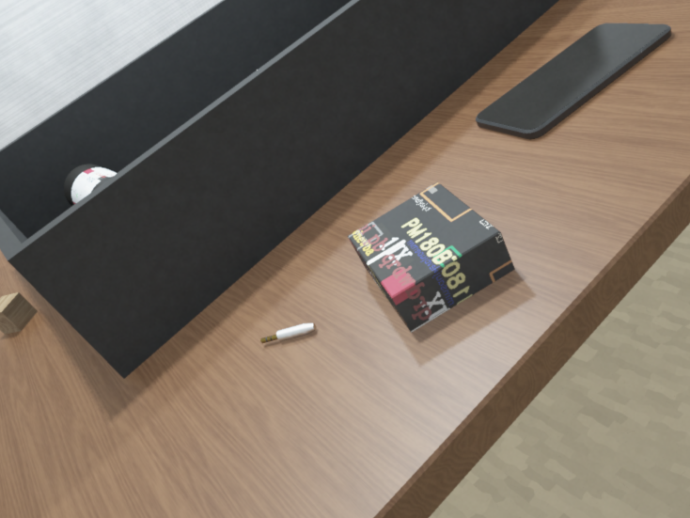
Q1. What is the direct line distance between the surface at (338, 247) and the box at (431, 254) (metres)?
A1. 0.120 metres

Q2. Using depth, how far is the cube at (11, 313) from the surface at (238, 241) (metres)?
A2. 0.276 metres

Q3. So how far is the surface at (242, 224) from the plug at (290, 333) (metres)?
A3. 0.122 metres

